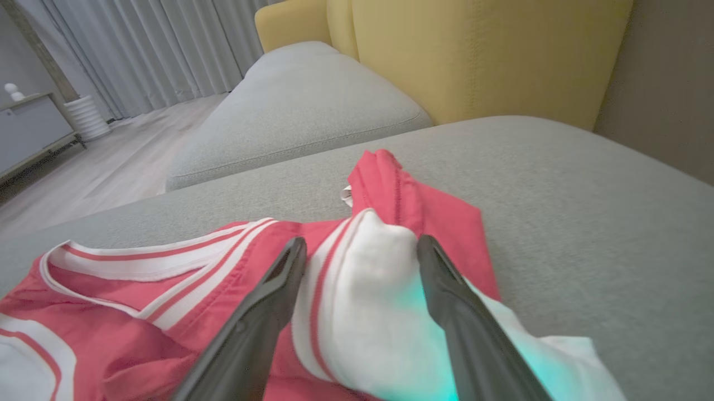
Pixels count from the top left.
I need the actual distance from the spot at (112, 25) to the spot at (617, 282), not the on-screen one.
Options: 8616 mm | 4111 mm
4111 mm
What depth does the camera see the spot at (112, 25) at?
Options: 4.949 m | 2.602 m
2.602 m
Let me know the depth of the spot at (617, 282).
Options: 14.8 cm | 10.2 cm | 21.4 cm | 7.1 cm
14.8 cm
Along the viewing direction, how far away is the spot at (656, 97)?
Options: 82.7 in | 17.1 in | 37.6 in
17.1 in
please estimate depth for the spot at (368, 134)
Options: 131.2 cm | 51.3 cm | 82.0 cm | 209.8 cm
51.3 cm
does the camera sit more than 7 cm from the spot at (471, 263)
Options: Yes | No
Yes
